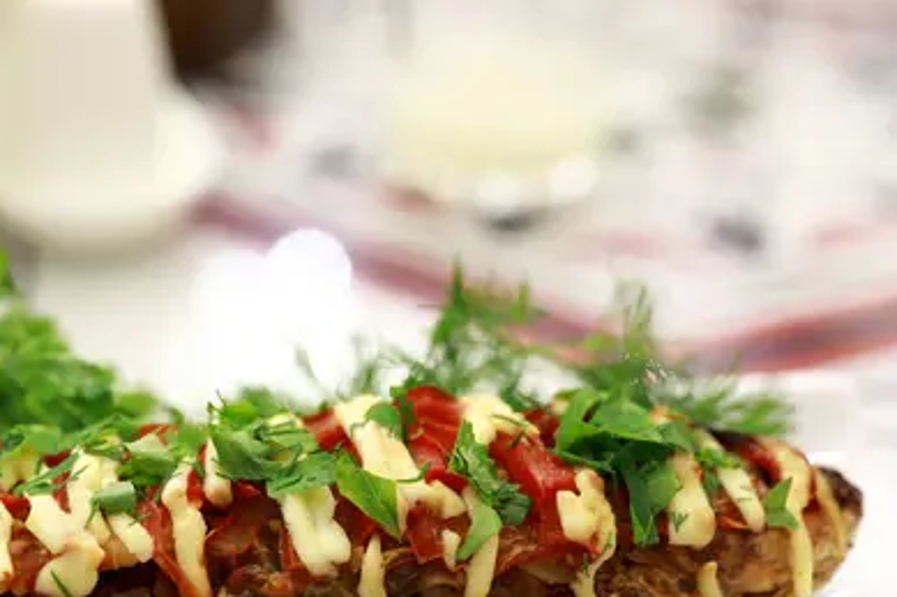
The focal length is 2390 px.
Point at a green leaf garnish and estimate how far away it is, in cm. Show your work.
Position in the image: (487, 478)
Edges: (457, 434), (522, 522)
Apparent size = √((522 - 457)² + (522 - 434)²) = 109 px
Actual size ≈ 1.9 cm
Depth = focal length × actual size / apparent size = 2390 × 1.9 / 109 = 41.7 cm
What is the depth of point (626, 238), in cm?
64.9
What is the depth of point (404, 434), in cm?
42.8
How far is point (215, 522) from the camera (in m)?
0.419
